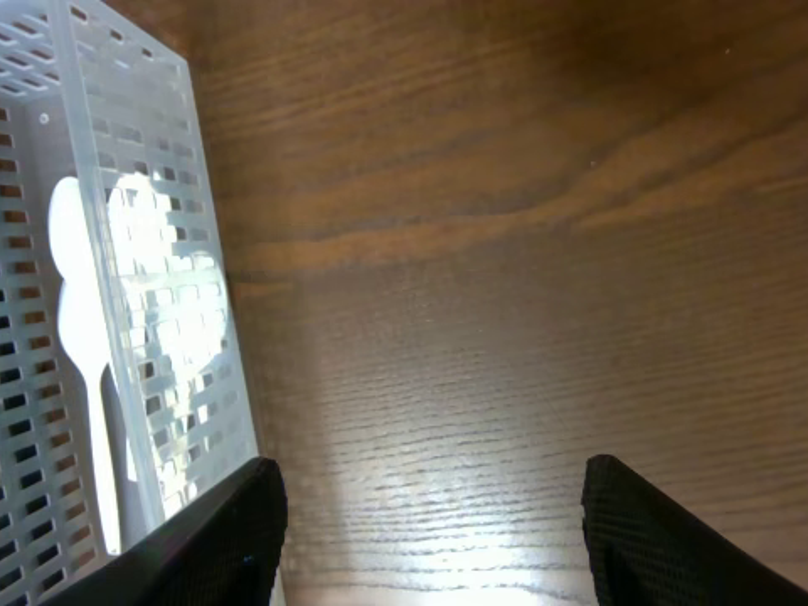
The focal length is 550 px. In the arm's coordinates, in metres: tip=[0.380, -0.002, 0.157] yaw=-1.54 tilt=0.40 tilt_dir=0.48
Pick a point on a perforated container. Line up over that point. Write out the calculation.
Perforated container: pixel (42, 95)
Spot straight below the gripper: (491, 349)
Offset right in the picture ≈ -0.238 m
Offset up in the picture ≈ 0.129 m
Picture right, in the arm's axes = (cos(yaw), sin(yaw)) = (cos(-1.54), sin(-1.54)) = (0.031, -1.000)
Picture up, in the arm's axes = (-sin(yaw), cos(yaw)) = (1.000, 0.031)
Move = offset right · picture right + offset up · picture up = -0.238 · (0.031, -1.000) + 0.129 · (1.000, 0.031) = (0.122, 0.242) m
Goal = tip + move = (0.380, -0.002) + (0.122, 0.242) = (0.502, 0.240) m
Length of the move = √(0.122² + 0.242²) = 0.271 m
Lined up before moving (within 0.02 m)? 0.271 ≥ 0.02, so no
